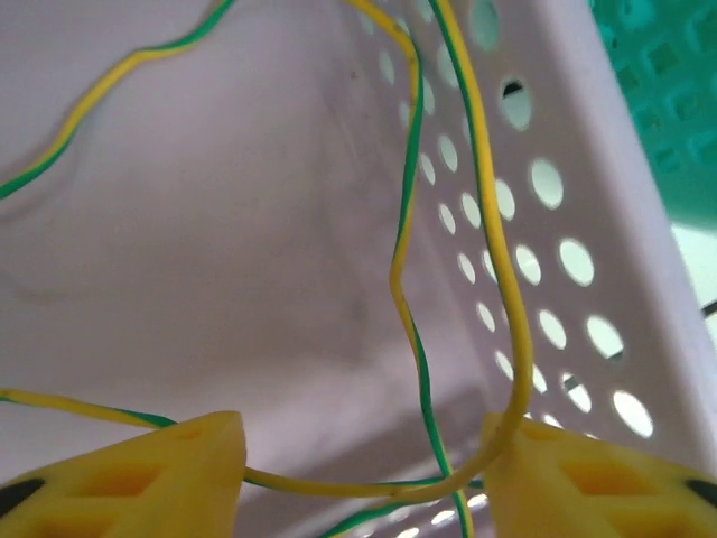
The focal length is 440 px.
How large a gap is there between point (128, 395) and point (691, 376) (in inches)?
5.39

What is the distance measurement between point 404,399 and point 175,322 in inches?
2.97

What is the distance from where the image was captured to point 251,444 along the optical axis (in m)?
0.136

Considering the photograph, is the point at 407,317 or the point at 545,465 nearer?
the point at 545,465

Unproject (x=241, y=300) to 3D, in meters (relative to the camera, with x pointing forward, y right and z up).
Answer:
(0.135, -0.035, -0.009)

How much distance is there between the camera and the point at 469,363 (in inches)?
5.75

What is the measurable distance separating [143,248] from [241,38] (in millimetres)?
70

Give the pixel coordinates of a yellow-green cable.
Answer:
(496, 256)

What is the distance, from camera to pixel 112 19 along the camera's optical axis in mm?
129

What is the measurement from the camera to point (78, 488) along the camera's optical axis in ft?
0.212

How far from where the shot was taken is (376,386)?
0.463 feet

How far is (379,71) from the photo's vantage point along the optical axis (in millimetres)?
132

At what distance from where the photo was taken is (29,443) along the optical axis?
0.128 m

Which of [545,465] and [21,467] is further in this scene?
[21,467]

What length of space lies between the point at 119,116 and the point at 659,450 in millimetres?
155

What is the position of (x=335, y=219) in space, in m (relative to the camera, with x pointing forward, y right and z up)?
(0.138, -0.006, 0.016)

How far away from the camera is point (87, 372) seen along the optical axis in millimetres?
130
